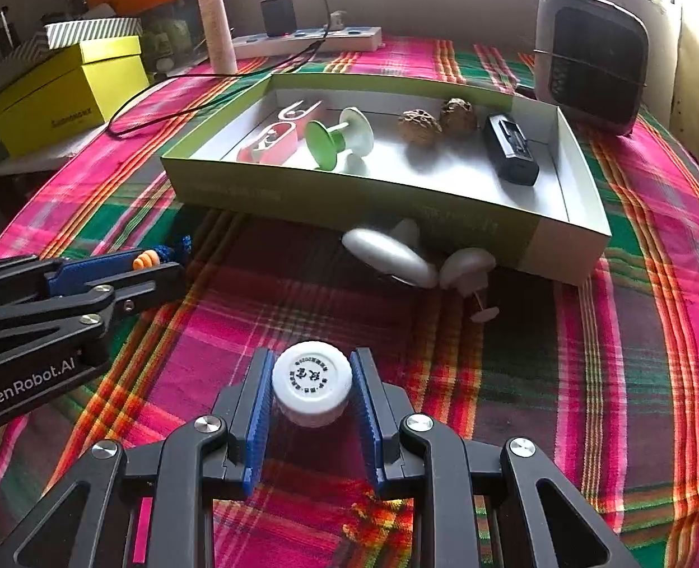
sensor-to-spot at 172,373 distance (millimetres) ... 131
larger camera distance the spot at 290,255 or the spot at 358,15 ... spot at 358,15
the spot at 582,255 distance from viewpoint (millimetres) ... 132
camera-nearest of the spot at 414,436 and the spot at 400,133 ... spot at 414,436
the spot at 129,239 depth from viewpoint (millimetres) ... 187
